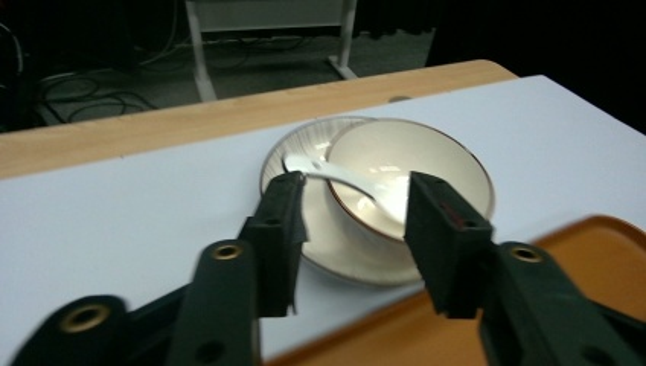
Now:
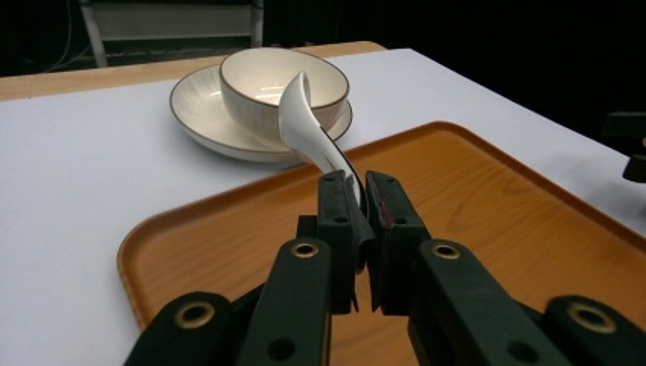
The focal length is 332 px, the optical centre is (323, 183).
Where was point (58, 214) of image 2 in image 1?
hidden
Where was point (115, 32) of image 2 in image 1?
[212, 24]
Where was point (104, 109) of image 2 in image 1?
[191, 174]
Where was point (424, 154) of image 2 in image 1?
[578, 270]
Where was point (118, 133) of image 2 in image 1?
[202, 213]
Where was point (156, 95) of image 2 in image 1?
[245, 153]
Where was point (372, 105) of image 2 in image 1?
[500, 175]
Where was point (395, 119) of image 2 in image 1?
[532, 200]
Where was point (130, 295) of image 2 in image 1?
out of view
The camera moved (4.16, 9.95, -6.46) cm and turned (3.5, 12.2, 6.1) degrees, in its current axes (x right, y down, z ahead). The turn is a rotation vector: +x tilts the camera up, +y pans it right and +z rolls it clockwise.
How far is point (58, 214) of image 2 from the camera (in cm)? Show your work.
In image 1: hidden, so can't triangulate
Depth ≈ 22.7 cm
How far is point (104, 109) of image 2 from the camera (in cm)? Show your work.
In image 1: (191, 174)
Lens distortion: small
Corrected for the turn = (191, 174) rotated by (-3.5, -12.2, -6.1) degrees = (101, 214)
Parallax in y = 214 - 109 = 105 px
Pixels from centre = 214 - 183 = 31 px
Depth = (focal length × move down - pixels from centre × move ahead) / parallax = (332 × 9.95 - 31 × (-6.46)) / 105 = (3303.4 - (-200.26)) / 105 = 3503.66 / 105 = 33.4 cm
